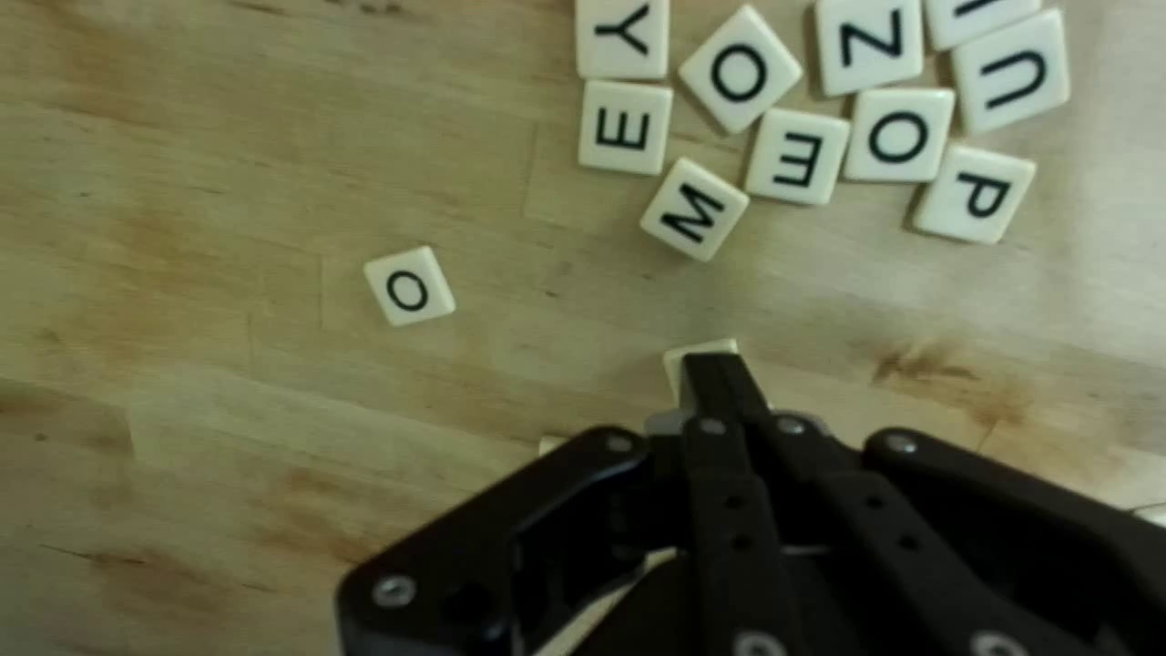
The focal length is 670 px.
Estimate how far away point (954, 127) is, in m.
0.140
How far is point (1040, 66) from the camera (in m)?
0.130
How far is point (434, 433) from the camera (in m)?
0.200
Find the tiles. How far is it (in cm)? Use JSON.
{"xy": [622, 127], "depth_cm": 14.6}
